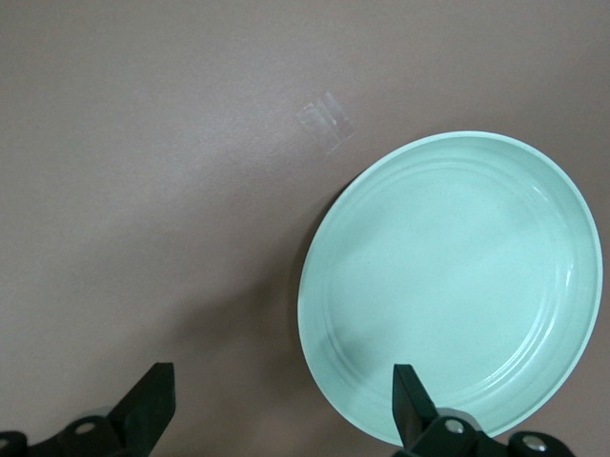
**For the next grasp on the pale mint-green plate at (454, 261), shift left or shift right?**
right

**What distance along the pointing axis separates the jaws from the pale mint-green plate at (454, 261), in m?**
around 0.079 m

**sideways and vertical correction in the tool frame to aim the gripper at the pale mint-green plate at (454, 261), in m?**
0.105 m to the right, 0.037 m up

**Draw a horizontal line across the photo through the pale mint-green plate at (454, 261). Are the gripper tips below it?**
yes

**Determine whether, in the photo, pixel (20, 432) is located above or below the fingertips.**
below

